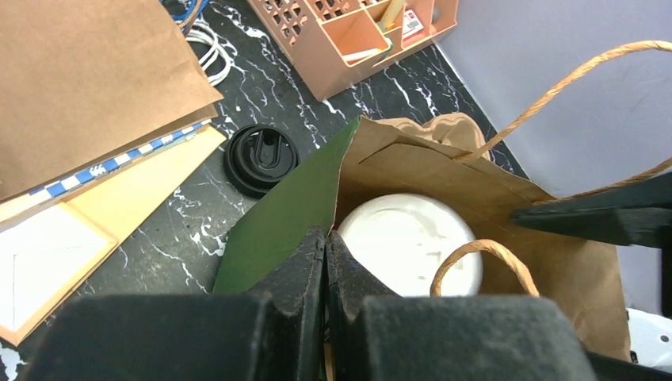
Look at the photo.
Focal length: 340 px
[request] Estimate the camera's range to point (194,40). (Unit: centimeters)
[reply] 42
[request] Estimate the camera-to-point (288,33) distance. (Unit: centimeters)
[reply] 47
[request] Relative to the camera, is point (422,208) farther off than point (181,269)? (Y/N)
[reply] N
